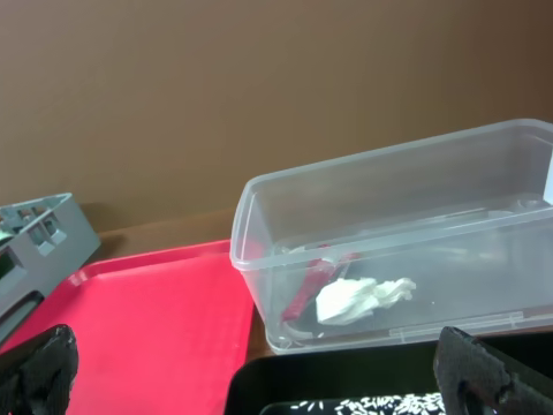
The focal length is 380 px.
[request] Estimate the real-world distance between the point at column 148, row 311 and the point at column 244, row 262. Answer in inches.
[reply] 7.8
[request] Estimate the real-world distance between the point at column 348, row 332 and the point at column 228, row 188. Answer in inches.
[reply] 14.4
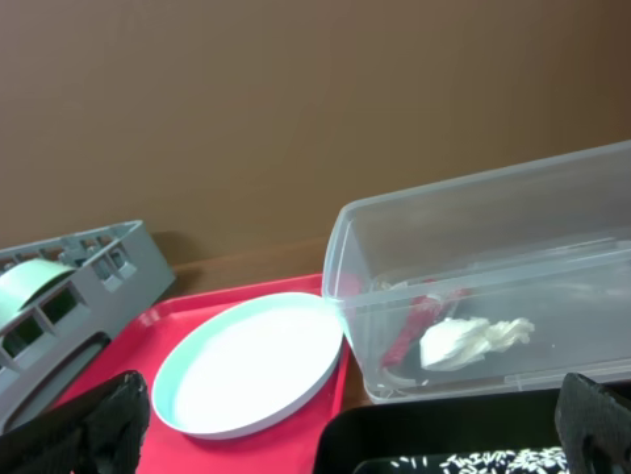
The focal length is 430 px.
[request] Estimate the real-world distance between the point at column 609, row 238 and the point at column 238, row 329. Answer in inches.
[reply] 15.7
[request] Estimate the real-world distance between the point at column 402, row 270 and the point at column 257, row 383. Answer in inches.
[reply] 7.5
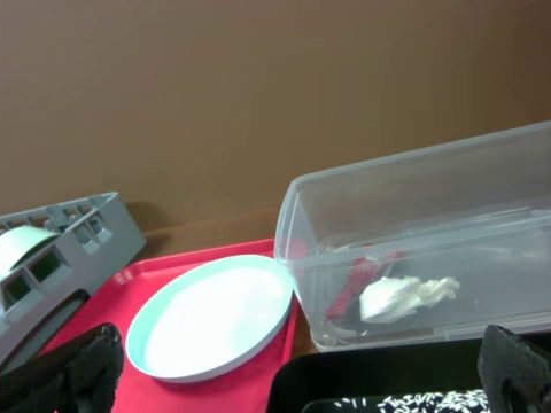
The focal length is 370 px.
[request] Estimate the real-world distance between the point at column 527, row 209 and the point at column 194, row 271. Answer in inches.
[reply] 16.1
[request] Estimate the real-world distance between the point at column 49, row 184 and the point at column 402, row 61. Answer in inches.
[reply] 25.4
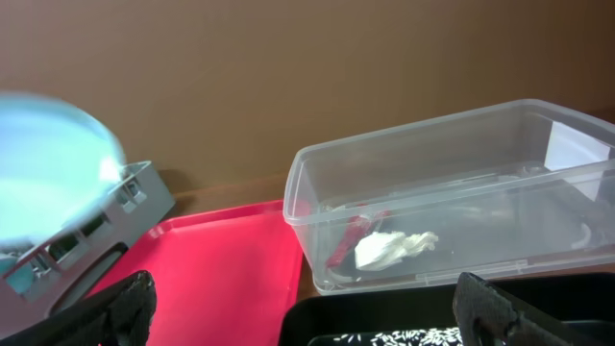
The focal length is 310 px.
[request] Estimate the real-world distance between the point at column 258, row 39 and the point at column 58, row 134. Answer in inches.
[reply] 13.1
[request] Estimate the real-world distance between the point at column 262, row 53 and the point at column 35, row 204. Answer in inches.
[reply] 15.5
